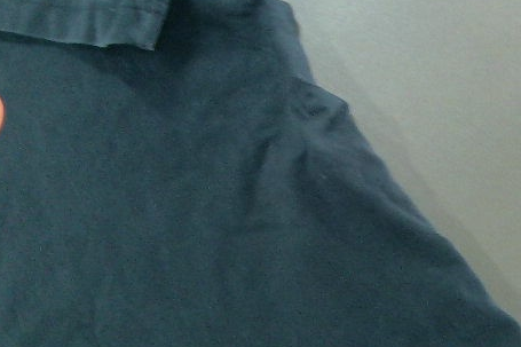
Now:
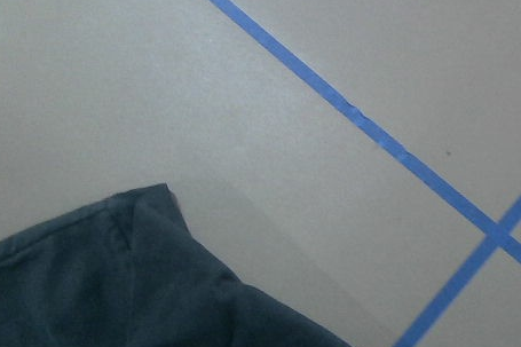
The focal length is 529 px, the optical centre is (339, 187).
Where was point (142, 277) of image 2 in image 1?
out of view
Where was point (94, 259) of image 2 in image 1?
out of view
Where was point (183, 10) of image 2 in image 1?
out of view
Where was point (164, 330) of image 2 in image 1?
out of view
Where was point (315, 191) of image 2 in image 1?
out of view
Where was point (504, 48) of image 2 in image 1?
out of view
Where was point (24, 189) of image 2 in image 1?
out of view
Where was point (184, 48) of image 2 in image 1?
out of view
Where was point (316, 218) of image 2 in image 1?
out of view
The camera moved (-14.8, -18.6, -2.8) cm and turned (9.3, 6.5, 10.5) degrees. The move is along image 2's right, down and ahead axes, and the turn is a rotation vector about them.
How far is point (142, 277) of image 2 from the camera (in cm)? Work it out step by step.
In image 1: out of view, so can't triangulate
Estimated depth ≈ 32.0 cm
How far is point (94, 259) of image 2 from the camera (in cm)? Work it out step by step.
In image 1: out of view, so can't triangulate
Estimated depth ≈ 34.4 cm
